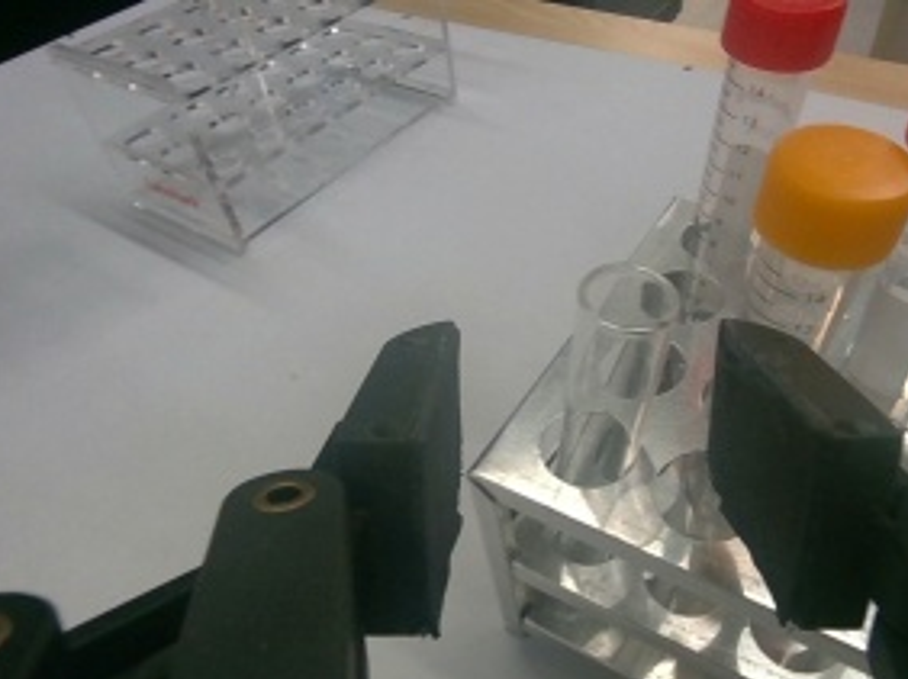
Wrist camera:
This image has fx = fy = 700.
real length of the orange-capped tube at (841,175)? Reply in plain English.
around 3.1 cm

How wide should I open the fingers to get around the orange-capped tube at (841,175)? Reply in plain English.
Around 1.9 cm, I'd say.

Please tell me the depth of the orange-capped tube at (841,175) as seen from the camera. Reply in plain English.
It's about 9.4 cm away.

